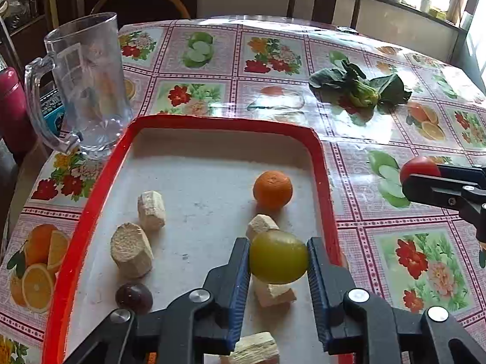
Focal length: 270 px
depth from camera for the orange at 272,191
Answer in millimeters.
224 mm.
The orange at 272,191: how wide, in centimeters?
3.4 cm.
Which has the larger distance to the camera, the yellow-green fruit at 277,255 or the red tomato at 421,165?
The red tomato.
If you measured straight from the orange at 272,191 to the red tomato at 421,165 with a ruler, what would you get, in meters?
0.121 m.
